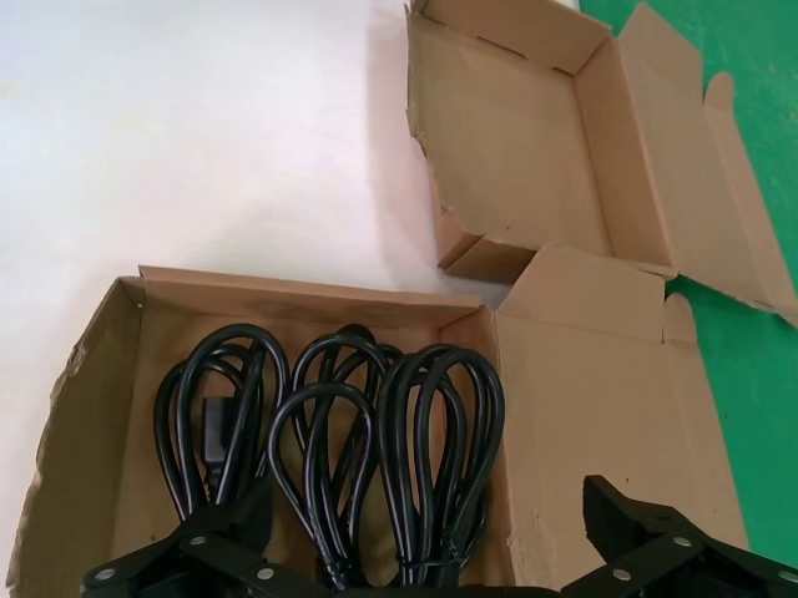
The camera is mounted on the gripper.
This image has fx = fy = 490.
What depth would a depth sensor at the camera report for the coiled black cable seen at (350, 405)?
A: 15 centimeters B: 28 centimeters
B: 28 centimeters

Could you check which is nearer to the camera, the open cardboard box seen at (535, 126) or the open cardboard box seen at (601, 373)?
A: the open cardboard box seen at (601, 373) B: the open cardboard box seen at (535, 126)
A: the open cardboard box seen at (601, 373)

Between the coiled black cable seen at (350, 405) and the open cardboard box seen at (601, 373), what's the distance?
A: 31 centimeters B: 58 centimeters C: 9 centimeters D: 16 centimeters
D: 16 centimeters

